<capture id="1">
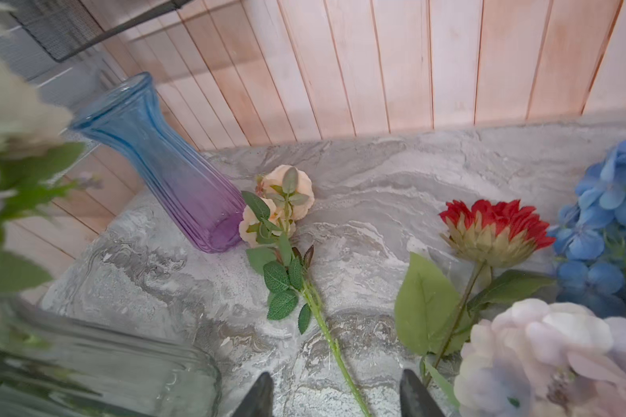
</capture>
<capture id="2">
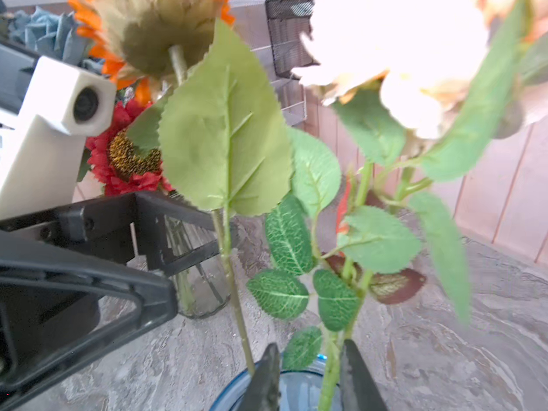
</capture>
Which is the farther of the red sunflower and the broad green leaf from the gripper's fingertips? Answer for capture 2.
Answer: red sunflower
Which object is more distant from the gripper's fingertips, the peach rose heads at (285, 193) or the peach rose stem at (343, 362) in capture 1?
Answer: peach rose heads
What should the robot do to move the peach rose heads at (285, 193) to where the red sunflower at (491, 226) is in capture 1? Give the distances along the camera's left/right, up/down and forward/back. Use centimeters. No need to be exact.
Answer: 21 to the right, 5 down, 15 back
